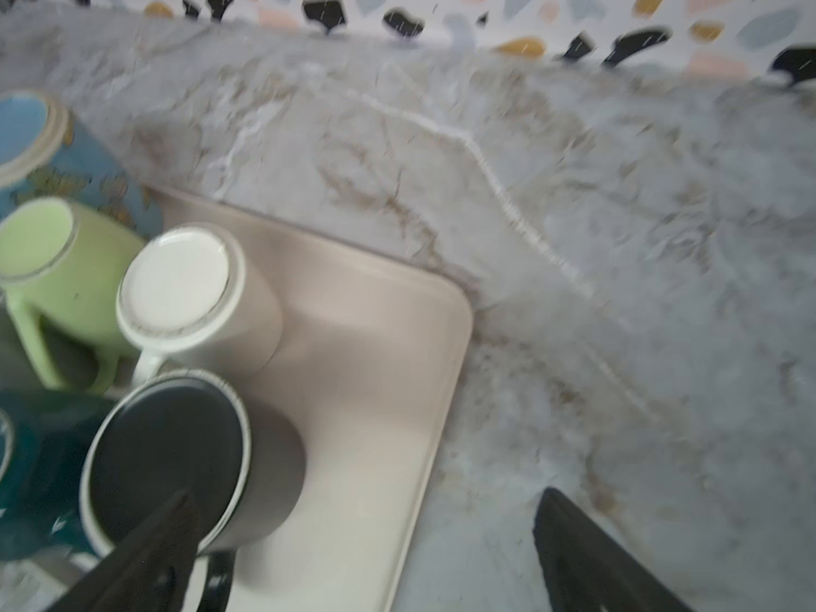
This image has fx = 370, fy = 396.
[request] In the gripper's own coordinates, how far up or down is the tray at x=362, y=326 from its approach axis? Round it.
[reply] In the gripper's own frame, the vertical correction needed to align with the tray at x=362, y=326 is 6 cm down.
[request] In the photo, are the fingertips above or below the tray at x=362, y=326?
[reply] The fingertips appear below the tray at x=362, y=326 in the photo.
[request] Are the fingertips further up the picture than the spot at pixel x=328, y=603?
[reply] Yes.
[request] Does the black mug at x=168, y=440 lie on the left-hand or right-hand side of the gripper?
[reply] Left, as far as I can tell.
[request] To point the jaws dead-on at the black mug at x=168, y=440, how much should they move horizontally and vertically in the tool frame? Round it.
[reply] To center the black mug at x=168, y=440 on the tool axis, the gripper moves 9 cm to the left and 4 cm down.
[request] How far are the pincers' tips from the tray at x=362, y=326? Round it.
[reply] The fingertips are 19 cm from the tray at x=362, y=326.
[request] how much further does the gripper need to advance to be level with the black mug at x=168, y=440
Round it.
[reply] That'd be 6 cm.
